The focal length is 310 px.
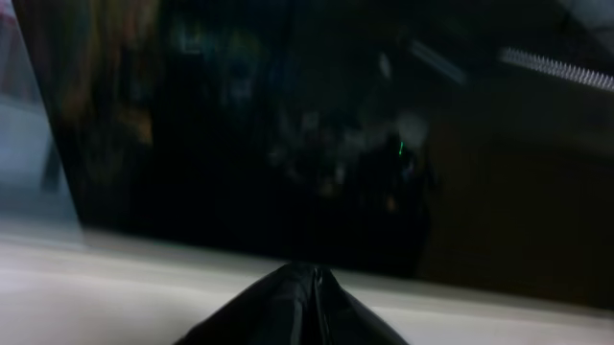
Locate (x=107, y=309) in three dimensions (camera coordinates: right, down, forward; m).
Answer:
(-0.189, 0.127, 0.288)

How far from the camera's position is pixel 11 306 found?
0.256m

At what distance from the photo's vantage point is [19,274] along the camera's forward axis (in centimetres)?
26.7

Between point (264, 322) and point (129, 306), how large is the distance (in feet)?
1.011

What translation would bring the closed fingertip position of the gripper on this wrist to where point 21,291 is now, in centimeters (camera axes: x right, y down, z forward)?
(-24.4, 6.7, 16.7)

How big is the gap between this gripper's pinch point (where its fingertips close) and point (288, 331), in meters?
0.037

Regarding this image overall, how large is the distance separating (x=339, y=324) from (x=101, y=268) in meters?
0.337

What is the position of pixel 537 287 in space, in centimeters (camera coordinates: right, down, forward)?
(41.3, 20.7, 55.9)

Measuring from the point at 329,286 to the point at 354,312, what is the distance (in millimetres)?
14

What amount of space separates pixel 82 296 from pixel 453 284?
1.647 feet

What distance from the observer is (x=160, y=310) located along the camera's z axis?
12.23 inches

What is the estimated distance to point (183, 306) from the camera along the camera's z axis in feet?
1.058

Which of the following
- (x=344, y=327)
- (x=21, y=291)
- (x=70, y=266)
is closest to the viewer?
(x=344, y=327)

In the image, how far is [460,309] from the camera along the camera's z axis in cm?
48.9

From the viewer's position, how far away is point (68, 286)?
0.283 metres

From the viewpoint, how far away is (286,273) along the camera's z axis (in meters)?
0.086

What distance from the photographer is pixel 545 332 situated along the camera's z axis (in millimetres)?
570

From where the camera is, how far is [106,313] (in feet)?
0.939

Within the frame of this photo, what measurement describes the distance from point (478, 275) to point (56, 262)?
0.574 m

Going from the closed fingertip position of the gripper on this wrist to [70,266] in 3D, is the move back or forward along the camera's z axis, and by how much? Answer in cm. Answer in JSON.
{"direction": "forward", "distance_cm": 20.1}

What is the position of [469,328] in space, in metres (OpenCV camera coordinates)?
(0.253, 0.247, 0.491)

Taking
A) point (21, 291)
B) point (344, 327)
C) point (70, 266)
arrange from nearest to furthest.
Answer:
point (344, 327) → point (21, 291) → point (70, 266)

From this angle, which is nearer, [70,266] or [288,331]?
[288,331]

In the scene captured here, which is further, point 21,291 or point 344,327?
point 21,291

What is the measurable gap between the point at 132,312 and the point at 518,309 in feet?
2.005
